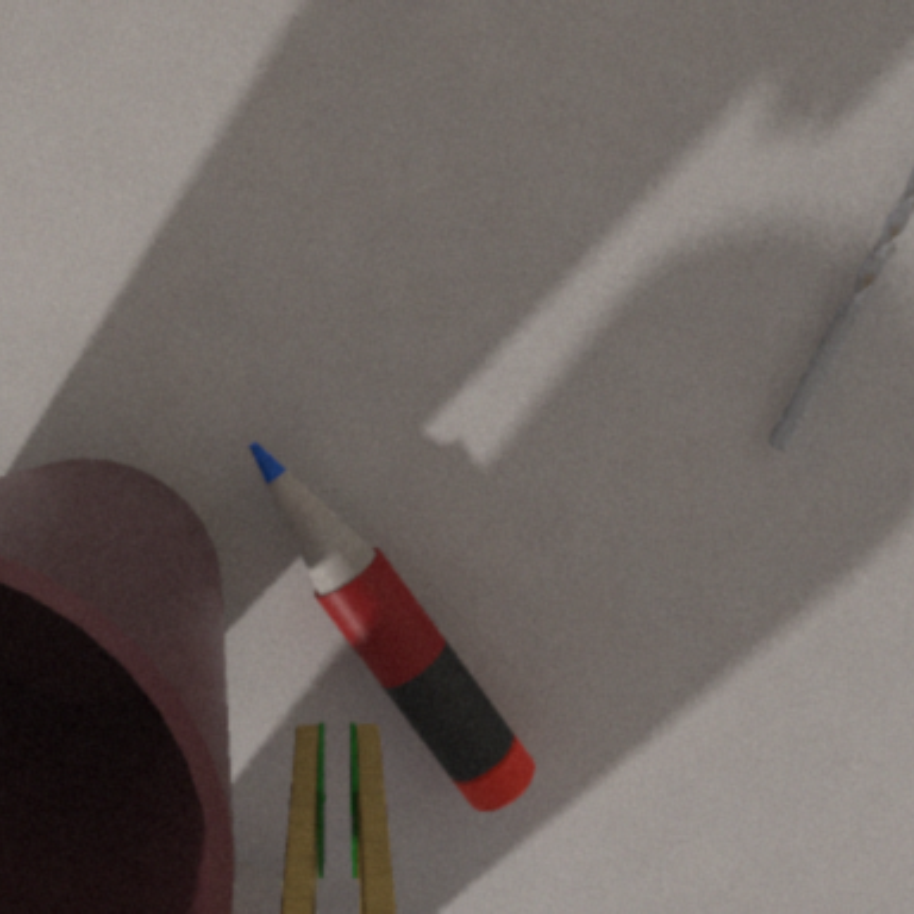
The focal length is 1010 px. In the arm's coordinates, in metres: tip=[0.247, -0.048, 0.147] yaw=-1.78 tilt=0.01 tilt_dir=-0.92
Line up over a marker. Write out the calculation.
Marker: pixel (403, 648)
Where the gripper would land: (334, 617)
Offset right in the picture ≈ 0.015 m
Offset up in the picture ≈ -0.001 m
Picture right, in the arm's axes = (cos(yaw), sin(yaw)) = (cos(-1.78), sin(-1.78)) = (-0.208, -0.978)
Picture up, in the arm's axes = (-sin(yaw), cos(yaw)) = (0.978, -0.208)
Move = offset right · picture right + offset up · picture up = 0.015 · (-0.208, -0.978) + (-0.001) · (0.978, -0.208) = (-0.004, -0.014) m
Target = tip + move = (0.247, -0.048) + (-0.004, -0.014) = (0.243, -0.062) m
Distance to move = √((-0.004)² + (-0.014)²) = 0.015 m
Lined up before moving (within 0.02 m)? 0.015 < 0.02, so yes
